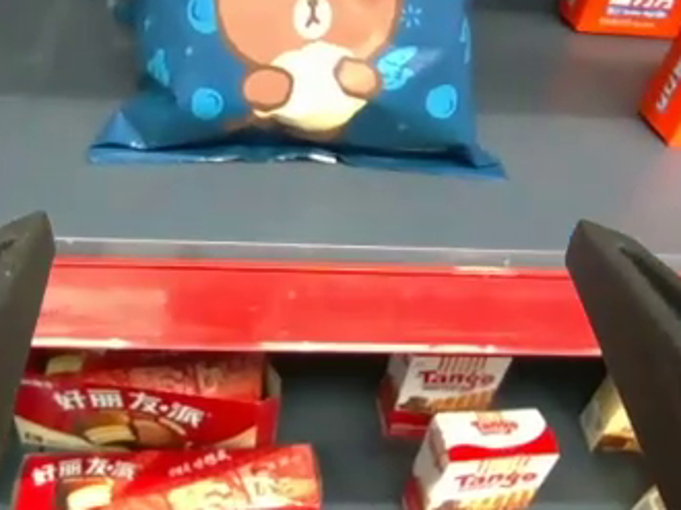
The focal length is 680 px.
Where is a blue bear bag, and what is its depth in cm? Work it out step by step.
Pixel: (300, 23)
Endpoints: (135, 32), (469, 32)
Size in the image = 469 - 135 = 334 px
True size: about 16.9 cm
Distance from the camera = focal length * true size / size in the image = 680 * 16.9 / 334 = 34.4 cm
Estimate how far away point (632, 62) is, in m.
0.471
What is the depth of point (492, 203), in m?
0.333
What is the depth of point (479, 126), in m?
0.392
